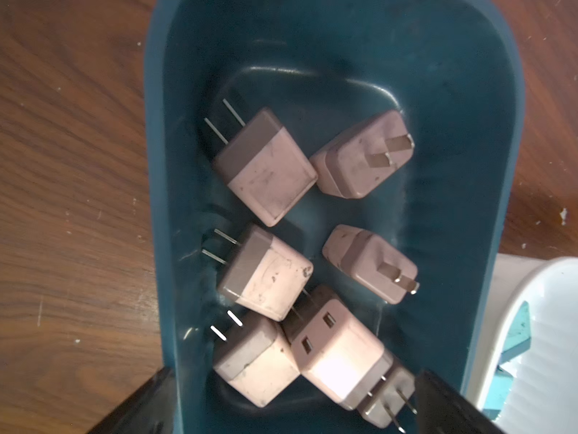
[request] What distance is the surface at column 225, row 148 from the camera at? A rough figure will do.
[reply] 119 millimetres
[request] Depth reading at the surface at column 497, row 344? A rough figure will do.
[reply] 144 millimetres
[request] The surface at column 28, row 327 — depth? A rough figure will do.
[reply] 134 millimetres
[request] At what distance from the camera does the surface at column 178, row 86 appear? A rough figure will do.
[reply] 92 millimetres
